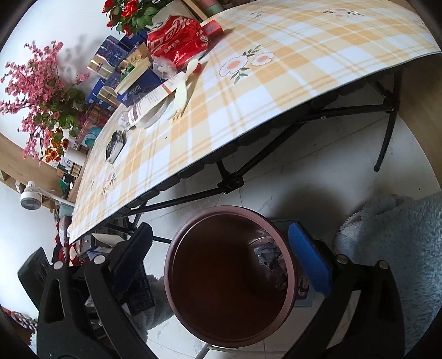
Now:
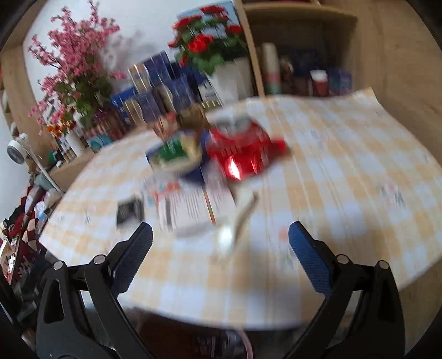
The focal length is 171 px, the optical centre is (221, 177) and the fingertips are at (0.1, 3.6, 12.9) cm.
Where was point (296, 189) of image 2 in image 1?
[239, 41]
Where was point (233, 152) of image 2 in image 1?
[173, 45]
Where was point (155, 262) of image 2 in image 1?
[133, 158]
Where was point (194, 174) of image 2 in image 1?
[149, 78]
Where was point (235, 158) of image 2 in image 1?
[179, 50]
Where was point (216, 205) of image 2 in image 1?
[170, 82]
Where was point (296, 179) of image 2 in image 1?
[238, 37]
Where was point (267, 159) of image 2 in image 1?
[206, 38]
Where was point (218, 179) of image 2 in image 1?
[166, 66]
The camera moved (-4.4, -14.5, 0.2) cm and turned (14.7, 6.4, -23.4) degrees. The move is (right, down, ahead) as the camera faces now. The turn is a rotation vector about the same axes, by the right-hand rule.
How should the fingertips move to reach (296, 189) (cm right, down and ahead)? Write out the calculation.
Same point in image 1: (239, 41)
Lens distortion: too large to triangulate
Depth ≈ 24.0 cm
Right of the camera ≈ 11.4 cm
Down from the camera ≈ 1.8 cm
From the fingertips = (right, down, depth) − fingertips = (11.4, 1.8, 24.0) − (0.1, 3.6, 12.9) = (11.3, -1.8, 11.1) cm
Would the fingertips close on that exact spot? no
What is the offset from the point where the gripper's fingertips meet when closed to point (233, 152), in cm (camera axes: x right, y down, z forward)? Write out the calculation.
Same point in image 1: (173, 45)
Lens distortion: too large to triangulate
Depth ≈ 25.2 cm
Right of the camera = (x − centre x) × depth ÷ focal length = (233 − 221) × 25.2 ÷ 171 = 1.8 cm
Down from the camera = (y − centre y) × depth ÷ focal length = (152 − 177) × 25.2 ÷ 171 = -3.7 cm
From the fingertips = (right, down, depth) − fingertips = (1.8, -3.7, 25.2) − (0.1, 3.6, 12.9) = (1.7, -7.3, 12.3) cm
Would the fingertips close on that exact spot? no
